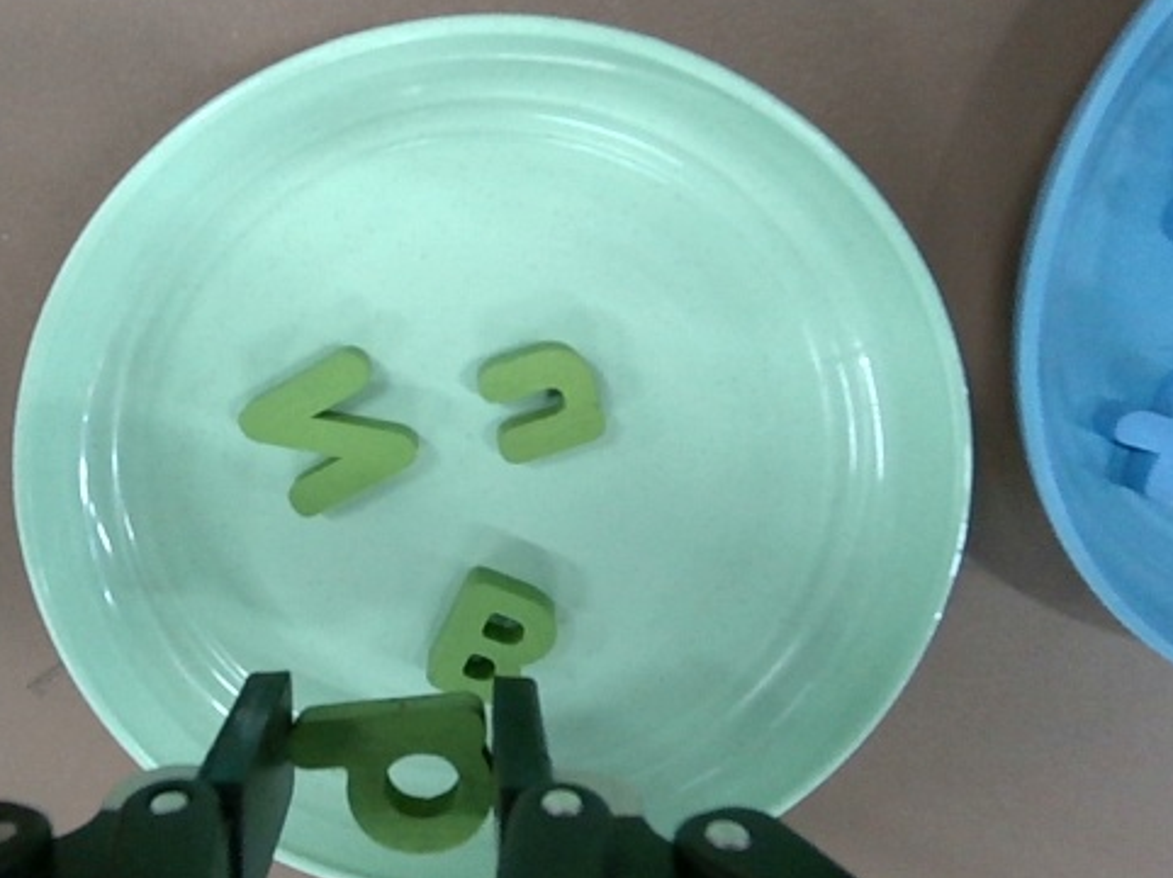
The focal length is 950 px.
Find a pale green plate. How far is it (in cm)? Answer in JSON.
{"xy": [149, 249], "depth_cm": 19.0}
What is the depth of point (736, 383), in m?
0.21
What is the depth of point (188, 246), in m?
0.20
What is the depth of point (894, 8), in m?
0.19
